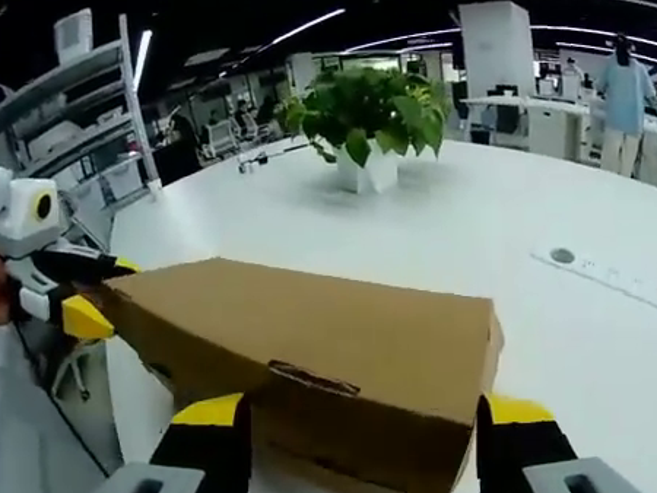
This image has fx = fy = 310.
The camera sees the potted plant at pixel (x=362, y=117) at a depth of 56 cm.
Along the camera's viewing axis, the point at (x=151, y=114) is 495 cm out.
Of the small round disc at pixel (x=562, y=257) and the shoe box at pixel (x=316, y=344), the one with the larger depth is the small round disc.
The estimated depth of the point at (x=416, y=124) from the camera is 55 cm.
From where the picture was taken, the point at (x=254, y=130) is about 514 cm away.
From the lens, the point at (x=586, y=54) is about 325 cm away.
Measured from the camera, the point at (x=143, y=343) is 17 cm away.
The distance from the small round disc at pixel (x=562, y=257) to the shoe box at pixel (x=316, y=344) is 41 cm.
